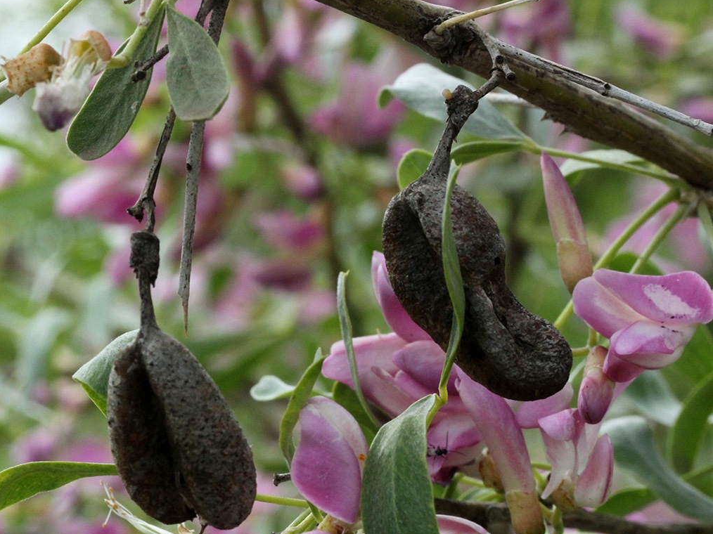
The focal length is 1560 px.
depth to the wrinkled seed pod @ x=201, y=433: 0.14 m
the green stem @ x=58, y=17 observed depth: 0.15 m
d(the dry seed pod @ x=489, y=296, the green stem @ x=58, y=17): 0.05 m
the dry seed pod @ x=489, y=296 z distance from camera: 0.15 m
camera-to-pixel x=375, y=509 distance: 0.14 m
